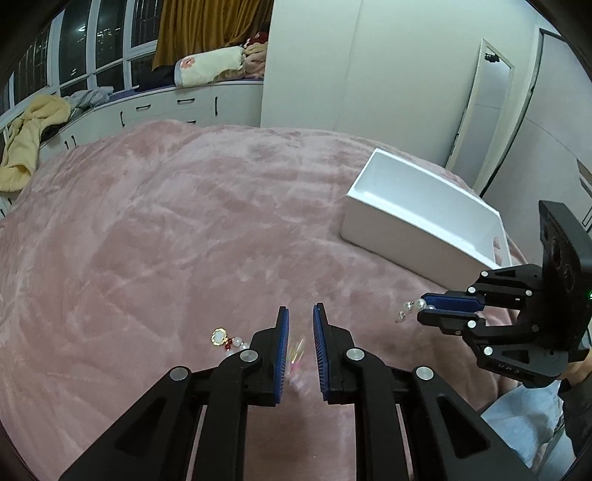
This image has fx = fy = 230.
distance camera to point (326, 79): 84 centimeters
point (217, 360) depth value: 21 centimeters
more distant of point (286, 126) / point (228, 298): Point (286, 126)
